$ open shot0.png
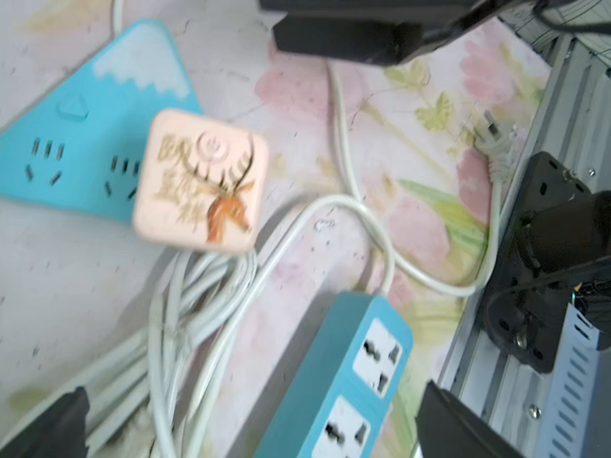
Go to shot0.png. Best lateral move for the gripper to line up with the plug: left.
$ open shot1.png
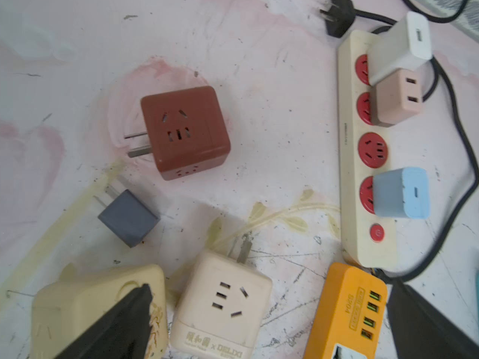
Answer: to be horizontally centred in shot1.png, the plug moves left.
